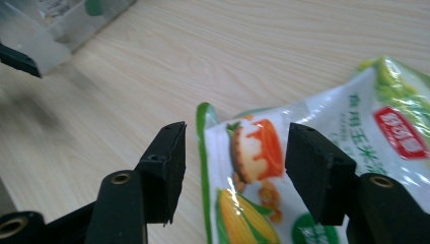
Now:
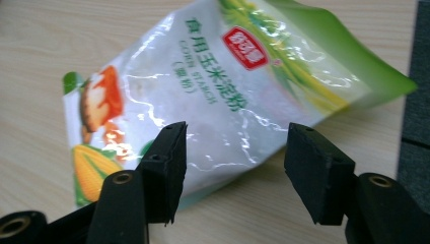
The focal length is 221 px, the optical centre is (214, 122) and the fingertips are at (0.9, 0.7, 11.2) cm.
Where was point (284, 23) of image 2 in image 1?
out of view
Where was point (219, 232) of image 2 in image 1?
out of view
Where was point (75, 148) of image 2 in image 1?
[223, 192]
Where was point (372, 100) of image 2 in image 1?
out of view
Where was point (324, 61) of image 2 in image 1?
out of view
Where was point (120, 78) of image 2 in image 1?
[281, 139]
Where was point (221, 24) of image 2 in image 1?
[374, 101]
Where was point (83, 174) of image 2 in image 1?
[232, 221]
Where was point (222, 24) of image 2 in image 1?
[375, 101]
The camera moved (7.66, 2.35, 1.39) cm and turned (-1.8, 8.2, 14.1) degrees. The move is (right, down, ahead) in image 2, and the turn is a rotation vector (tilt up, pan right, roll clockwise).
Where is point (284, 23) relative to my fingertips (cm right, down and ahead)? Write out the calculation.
In image 1: out of view, so can't triangulate
Depth by eye ≈ 14.0 cm
Right of the camera = (x - centre x) * depth / focal length = (284 - 214) * 14.0 / 221 = 4.4 cm
Down from the camera = (y - centre y) * depth / focal length = (23 - 122) * 14.0 / 221 = -6.3 cm
From the fingertips = (right, down, depth) - fingertips = (4.4, -6.3, 14.0) - (0.9, 0.7, 11.2) = (3.5, -7.0, 2.8) cm
Is that point where the fingertips would close? no
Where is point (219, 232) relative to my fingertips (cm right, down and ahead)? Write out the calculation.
In image 1: out of view, so can't triangulate
Depth by eye ≈ 13.9 cm
Right of the camera = (x - centre x) * depth / focal length = (219 - 214) * 13.9 / 221 = 0.3 cm
Down from the camera = (y - centre y) * depth / focal length = (232 - 122) * 13.9 / 221 = 6.9 cm
From the fingertips = (right, down, depth) - fingertips = (0.3, 6.9, 13.9) - (0.9, 0.7, 11.2) = (-0.6, 6.2, 2.7) cm
Is that point where the fingertips would close? no
